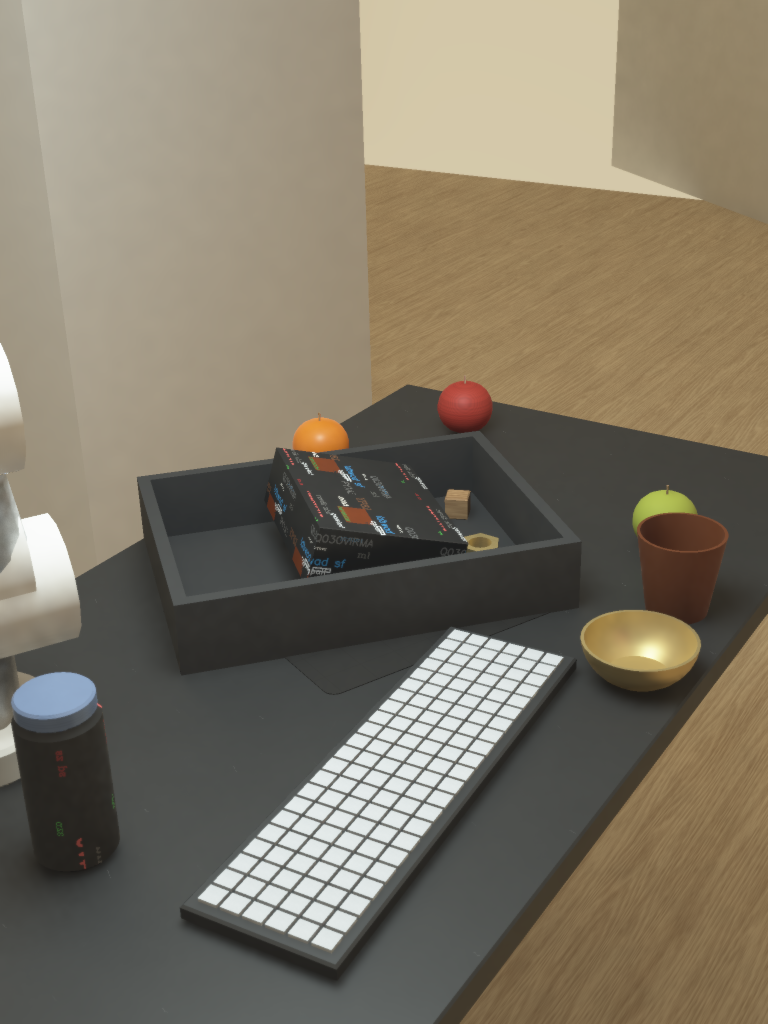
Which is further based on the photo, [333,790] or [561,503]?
[561,503]

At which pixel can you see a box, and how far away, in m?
[355, 513], 1.345 m

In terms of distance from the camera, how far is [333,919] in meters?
0.94

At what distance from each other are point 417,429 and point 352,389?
1056 mm

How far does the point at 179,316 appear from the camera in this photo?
90.91 inches

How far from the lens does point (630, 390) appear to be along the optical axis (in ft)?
12.12

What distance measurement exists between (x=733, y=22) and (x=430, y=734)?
482.1cm

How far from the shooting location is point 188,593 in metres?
1.39

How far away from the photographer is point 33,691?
981 mm

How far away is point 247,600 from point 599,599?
365 mm

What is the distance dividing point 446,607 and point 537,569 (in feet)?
0.32

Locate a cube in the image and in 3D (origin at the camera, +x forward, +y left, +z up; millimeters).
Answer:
[457,504], at (1523, -83, 8)

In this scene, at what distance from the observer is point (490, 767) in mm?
1096

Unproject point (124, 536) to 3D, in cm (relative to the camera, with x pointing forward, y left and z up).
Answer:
(231.3, 44.5, -4.2)

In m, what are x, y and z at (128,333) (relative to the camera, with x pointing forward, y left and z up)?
(2.211, 0.419, 0.293)

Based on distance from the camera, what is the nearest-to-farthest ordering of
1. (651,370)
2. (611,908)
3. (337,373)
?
1. (611,908)
2. (337,373)
3. (651,370)

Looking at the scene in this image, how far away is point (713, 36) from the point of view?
212.78 inches

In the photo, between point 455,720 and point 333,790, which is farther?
point 455,720

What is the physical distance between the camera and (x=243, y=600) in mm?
1243
